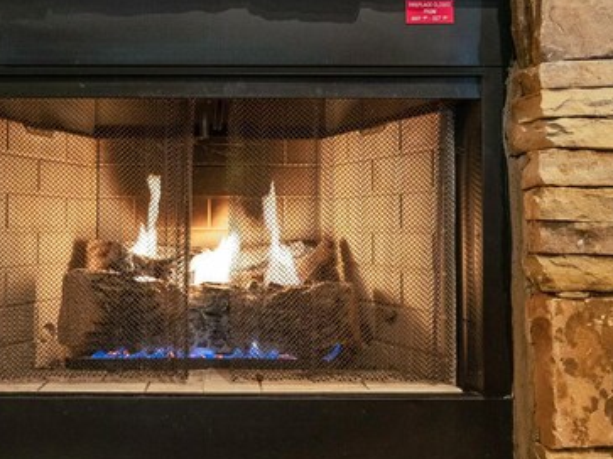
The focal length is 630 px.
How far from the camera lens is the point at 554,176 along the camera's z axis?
1702 mm

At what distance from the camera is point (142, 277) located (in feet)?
6.55

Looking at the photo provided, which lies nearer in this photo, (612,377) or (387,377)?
(612,377)

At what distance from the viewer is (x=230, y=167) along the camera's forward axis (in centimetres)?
203

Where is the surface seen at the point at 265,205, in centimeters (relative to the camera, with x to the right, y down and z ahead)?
(-13, -8, 206)

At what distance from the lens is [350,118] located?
205 cm

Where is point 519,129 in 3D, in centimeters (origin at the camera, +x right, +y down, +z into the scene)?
(57, -28, 181)

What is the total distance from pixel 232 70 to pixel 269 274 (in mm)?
677

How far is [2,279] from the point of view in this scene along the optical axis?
1906mm

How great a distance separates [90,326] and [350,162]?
0.98 meters

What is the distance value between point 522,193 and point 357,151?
0.51m

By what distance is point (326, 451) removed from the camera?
184 cm

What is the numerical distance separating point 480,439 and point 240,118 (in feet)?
3.87

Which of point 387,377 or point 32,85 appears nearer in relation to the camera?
point 32,85

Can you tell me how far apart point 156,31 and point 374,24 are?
0.62m

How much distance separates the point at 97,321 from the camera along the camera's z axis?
1.98m

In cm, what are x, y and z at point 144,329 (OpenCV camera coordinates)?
(-52, 32, 198)

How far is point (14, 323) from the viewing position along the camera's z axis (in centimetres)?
192

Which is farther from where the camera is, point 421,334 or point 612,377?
point 421,334

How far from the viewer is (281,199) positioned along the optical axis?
2072 millimetres

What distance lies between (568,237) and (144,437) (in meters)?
1.26
